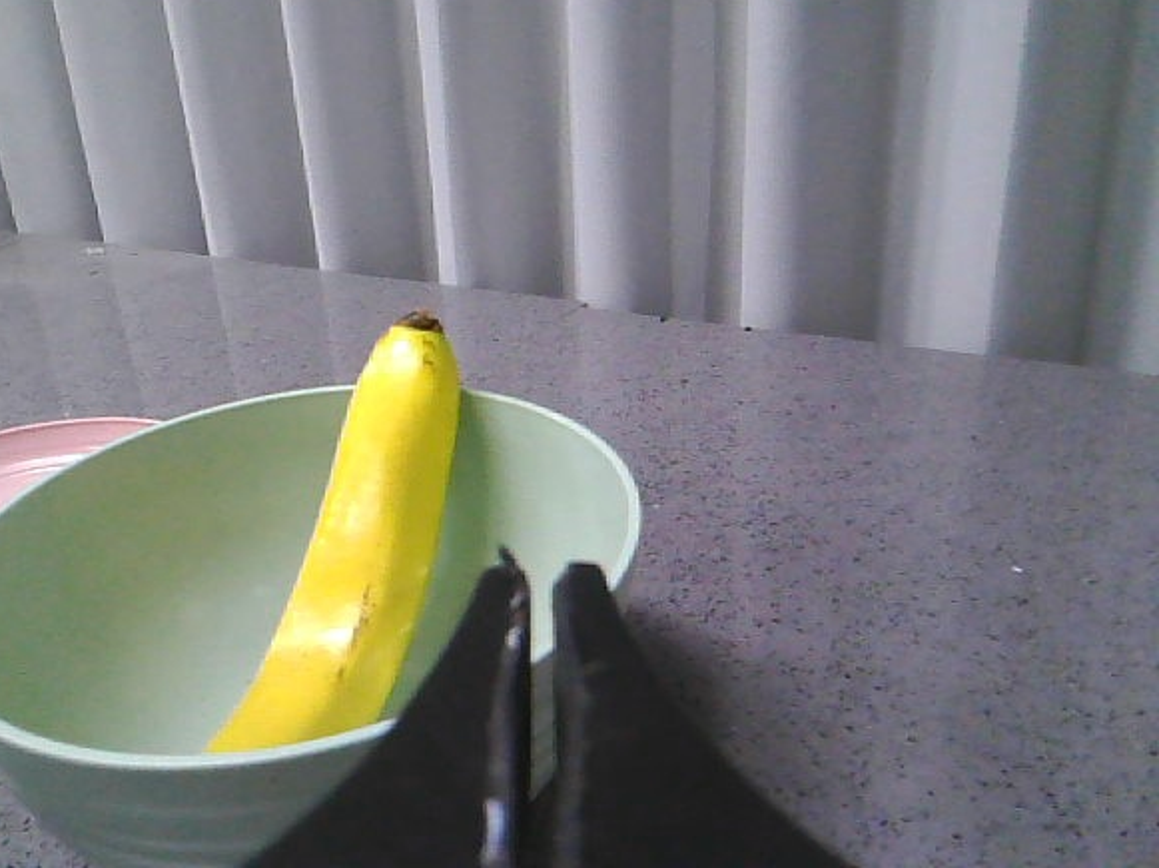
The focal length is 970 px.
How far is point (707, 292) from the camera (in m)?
0.735
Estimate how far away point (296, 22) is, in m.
0.818
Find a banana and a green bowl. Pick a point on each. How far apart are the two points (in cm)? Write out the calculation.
Banana: at (342, 639), depth ≈ 29.4 cm
Green bowl: at (96, 629), depth ≈ 31.3 cm
Difference across the image ≈ 8.2 cm
Depth difference = 31.3 − 29.4 = 1.9 cm
Distance = √(difference across the image² + depth difference²) = √(8.2² + 1.9²) = 8.4 cm
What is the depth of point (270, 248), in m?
0.953
